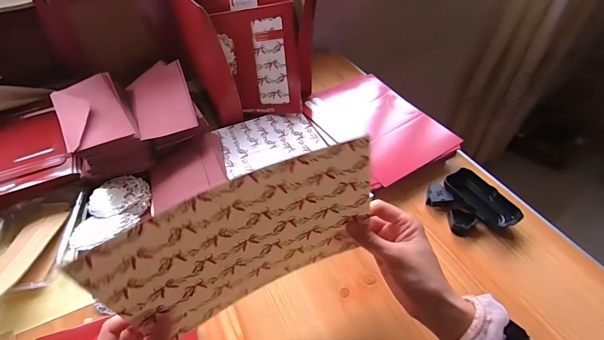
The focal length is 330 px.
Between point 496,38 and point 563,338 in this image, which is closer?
point 563,338

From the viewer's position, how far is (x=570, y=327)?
399 millimetres

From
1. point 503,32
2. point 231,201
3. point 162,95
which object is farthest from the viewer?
point 503,32

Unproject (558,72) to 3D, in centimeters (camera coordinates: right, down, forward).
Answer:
(106.4, -40.1, 141.9)

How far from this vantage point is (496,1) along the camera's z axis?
1.11 meters

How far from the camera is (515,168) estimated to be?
182.1 cm

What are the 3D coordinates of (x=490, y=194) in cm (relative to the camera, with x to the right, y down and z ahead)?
(28.3, 3.7, 50.6)

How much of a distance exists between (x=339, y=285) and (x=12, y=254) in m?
0.47

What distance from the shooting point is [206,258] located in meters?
0.30

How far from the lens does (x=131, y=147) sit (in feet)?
1.73

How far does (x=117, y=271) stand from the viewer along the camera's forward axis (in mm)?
255

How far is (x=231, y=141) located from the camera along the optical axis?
0.58 meters

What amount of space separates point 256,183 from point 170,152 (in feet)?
1.18

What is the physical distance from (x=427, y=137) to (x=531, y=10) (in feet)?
2.88

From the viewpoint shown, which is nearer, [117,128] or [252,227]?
[252,227]

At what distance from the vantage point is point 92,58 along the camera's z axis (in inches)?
25.96

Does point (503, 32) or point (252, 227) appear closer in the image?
point (252, 227)

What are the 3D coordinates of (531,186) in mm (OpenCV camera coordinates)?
(1215, 91, 1796)

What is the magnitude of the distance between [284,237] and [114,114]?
1.261ft

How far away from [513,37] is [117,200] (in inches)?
52.59

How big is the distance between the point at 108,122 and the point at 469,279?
57.9cm

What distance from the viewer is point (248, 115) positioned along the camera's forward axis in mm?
637

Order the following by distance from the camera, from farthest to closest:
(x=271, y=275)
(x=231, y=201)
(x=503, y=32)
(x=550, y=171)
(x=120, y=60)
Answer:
(x=550, y=171)
(x=503, y=32)
(x=120, y=60)
(x=271, y=275)
(x=231, y=201)
